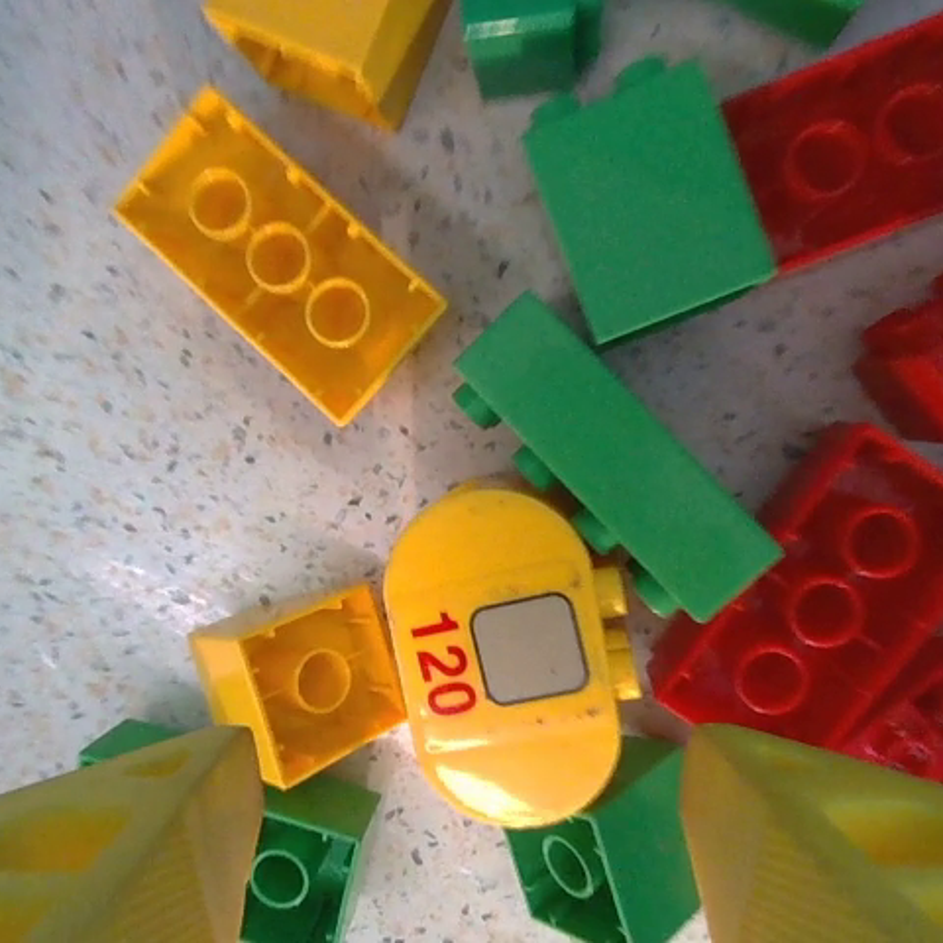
Query: Moving the yellow lego at x=256, y=236 which way, right or left, would make it more off-centre in the picture?
Result: left
Query: I want to add a text label beside the yellow lego at x=256, y=236 on its side away from the gripper. Should it go to the left or right of the yellow lego at x=256, y=236?
Result: left
Query: If y grows downward from the top of the photo, does the yellow lego at x=256, y=236 have a bigger y than the green lego at x=606, y=875?
Result: no
